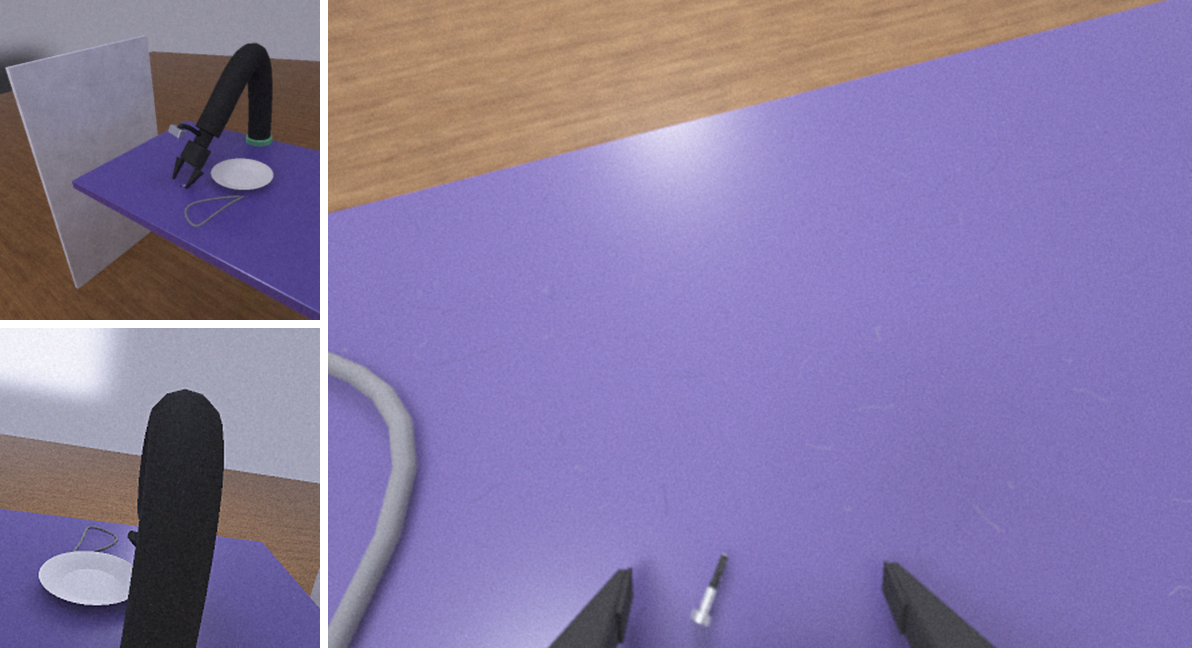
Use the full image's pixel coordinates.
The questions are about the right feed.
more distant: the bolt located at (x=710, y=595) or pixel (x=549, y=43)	pixel (x=549, y=43)
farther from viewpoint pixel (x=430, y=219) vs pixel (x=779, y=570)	pixel (x=430, y=219)
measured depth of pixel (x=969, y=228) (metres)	0.195
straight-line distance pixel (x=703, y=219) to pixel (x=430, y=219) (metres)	0.104
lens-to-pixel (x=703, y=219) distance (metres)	0.194
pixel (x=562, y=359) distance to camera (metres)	0.167
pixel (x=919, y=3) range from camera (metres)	1.285
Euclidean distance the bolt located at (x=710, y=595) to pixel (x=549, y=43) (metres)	1.372
